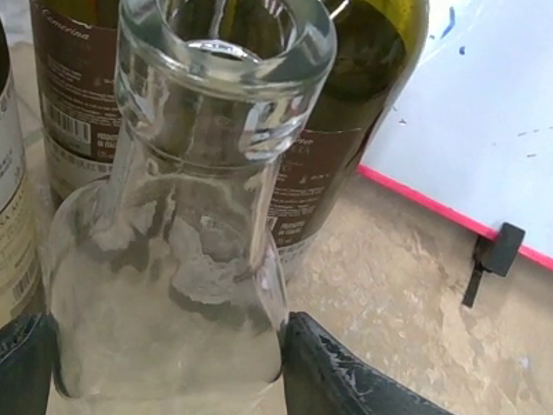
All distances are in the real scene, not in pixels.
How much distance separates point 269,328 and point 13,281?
0.464ft

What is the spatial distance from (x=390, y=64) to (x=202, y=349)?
0.385ft

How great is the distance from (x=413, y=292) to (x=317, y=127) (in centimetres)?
19.8

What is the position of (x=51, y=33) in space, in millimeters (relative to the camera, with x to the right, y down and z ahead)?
(-87, -67, 222)

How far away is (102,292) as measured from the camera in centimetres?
12.2

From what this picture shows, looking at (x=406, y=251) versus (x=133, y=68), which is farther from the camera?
(x=406, y=251)

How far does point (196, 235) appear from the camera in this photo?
11.1 cm

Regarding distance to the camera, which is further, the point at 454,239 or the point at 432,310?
the point at 454,239

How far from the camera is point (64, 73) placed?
234mm

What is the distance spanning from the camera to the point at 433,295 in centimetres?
38.0

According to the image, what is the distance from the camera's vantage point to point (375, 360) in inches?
13.56

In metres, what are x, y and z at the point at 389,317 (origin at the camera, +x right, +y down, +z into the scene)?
(0.066, 0.066, 0.363)

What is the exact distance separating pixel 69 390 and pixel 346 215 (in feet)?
0.913

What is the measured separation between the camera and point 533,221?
37.2cm

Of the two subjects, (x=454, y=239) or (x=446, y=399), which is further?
(x=454, y=239)

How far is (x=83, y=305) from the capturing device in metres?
0.126

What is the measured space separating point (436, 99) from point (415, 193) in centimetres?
5.8

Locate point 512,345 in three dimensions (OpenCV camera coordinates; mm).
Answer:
(140, 83, 374)

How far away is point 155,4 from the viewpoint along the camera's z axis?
8.8 centimetres

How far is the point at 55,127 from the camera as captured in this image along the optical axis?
26.6 centimetres

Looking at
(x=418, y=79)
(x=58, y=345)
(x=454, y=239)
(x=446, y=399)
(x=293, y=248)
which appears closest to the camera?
(x=58, y=345)

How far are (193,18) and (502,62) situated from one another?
0.995 ft

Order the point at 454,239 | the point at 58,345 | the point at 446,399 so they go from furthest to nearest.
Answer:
the point at 454,239
the point at 446,399
the point at 58,345
